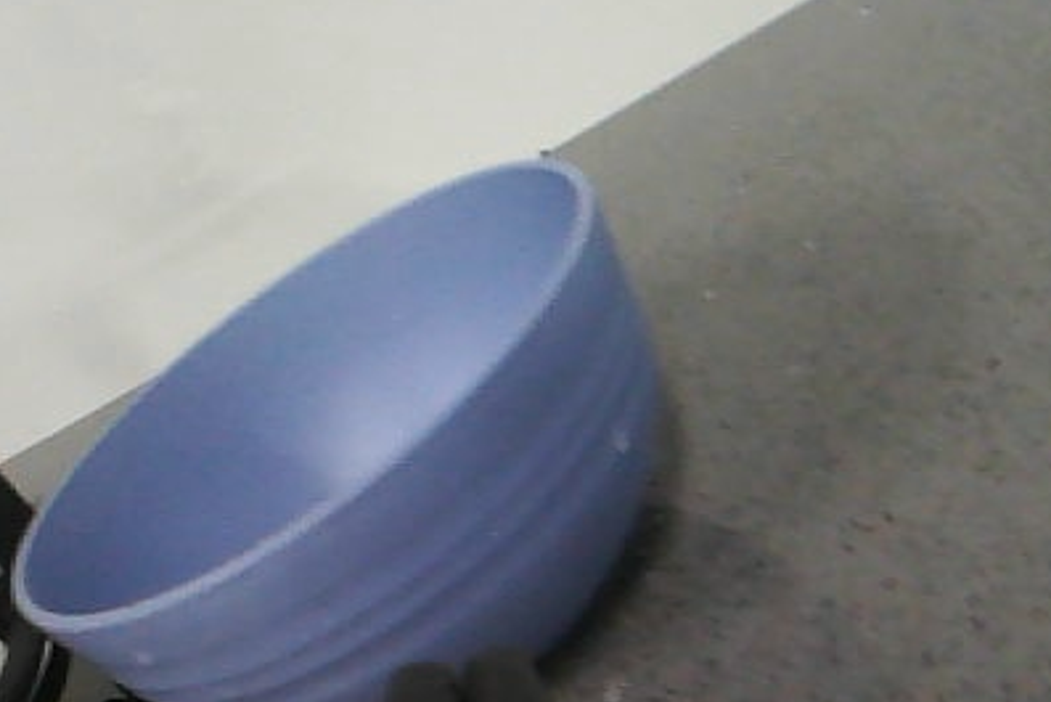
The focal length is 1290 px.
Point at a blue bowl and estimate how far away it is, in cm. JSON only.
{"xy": [271, 560], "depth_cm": 21.0}
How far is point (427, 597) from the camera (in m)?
0.222
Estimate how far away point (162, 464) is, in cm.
32.8
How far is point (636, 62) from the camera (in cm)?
55.4
